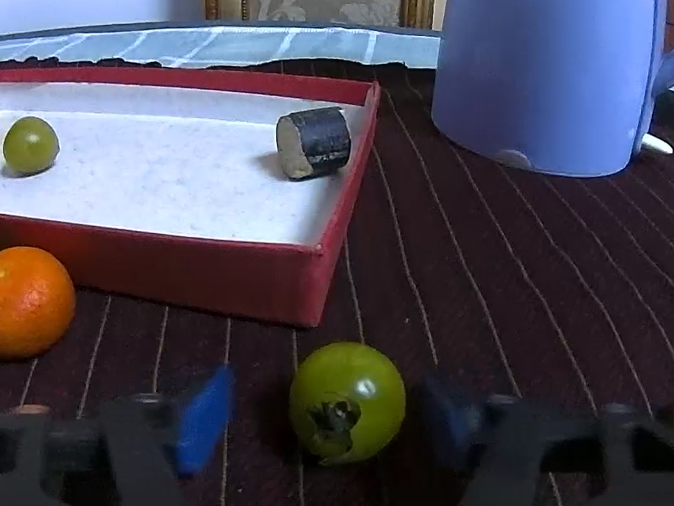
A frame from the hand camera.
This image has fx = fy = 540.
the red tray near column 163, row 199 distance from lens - 26 centimeters
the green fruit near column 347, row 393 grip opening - 3 centimeters
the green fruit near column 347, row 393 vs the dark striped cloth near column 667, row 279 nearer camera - The green fruit
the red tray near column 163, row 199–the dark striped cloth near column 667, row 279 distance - 25 centimeters
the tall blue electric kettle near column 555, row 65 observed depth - 28 centimeters
